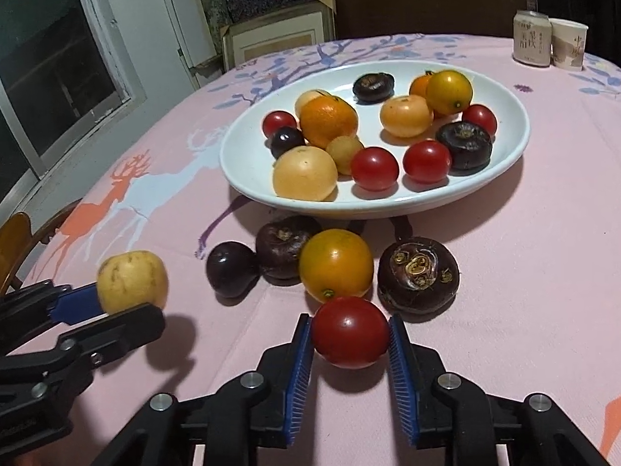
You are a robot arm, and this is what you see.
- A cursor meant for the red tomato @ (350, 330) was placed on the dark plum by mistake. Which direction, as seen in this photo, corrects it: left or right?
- Right
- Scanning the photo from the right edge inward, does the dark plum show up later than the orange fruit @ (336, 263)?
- Yes
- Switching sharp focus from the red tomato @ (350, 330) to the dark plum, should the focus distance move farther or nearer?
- Farther
